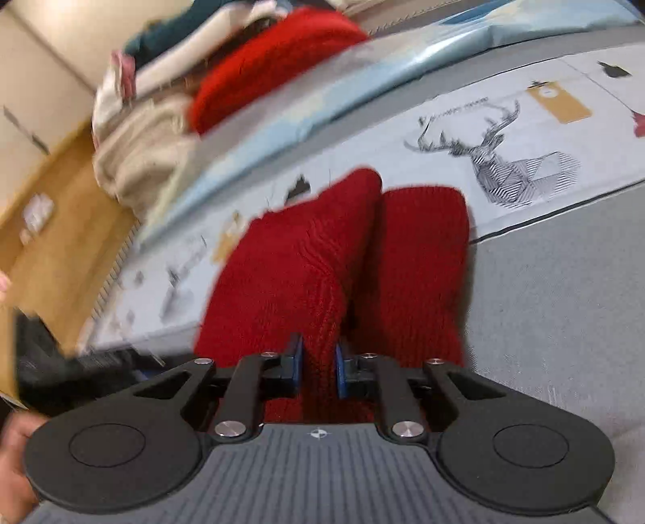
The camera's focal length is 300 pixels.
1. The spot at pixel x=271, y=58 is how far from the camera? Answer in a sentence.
The scene depth at the spot at pixel x=271, y=58 is 24.3 in.
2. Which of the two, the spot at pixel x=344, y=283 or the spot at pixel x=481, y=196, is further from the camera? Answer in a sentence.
Of the two, the spot at pixel x=344, y=283 and the spot at pixel x=481, y=196, the farther is the spot at pixel x=481, y=196.
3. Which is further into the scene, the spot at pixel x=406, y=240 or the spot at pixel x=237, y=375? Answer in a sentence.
Of the pair the spot at pixel x=406, y=240 and the spot at pixel x=237, y=375, the one farther out is the spot at pixel x=406, y=240.
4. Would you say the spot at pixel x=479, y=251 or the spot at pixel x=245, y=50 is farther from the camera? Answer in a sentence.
Of the two, the spot at pixel x=479, y=251 and the spot at pixel x=245, y=50, the farther is the spot at pixel x=245, y=50.
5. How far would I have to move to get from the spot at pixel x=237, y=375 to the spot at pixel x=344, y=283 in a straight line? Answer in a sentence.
As the crow flies, the spot at pixel x=237, y=375 to the spot at pixel x=344, y=283 is 4.1 in.
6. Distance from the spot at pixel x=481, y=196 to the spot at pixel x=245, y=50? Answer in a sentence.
distance from the spot at pixel x=245, y=50 to the spot at pixel x=481, y=196 is roughly 29.1 in
